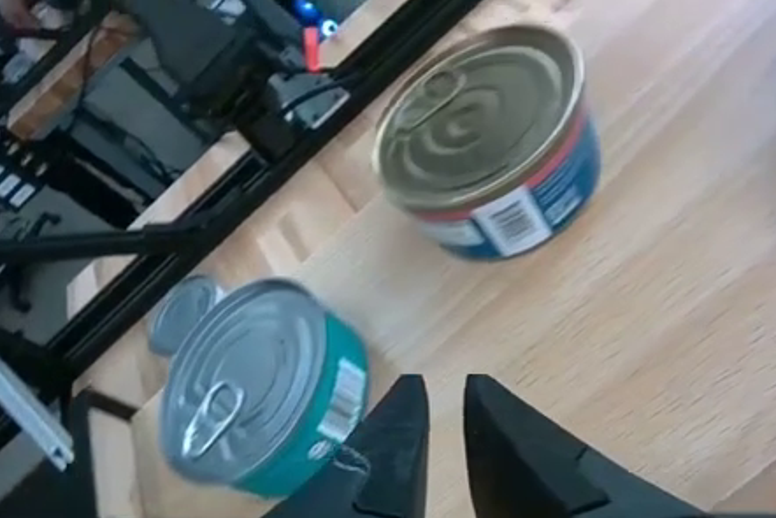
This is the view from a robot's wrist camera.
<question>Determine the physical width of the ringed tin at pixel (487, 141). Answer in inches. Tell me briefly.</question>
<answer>3.3 inches wide.</answer>
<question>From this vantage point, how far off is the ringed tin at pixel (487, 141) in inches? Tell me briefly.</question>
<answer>I'd say 7.9 inches.</answer>
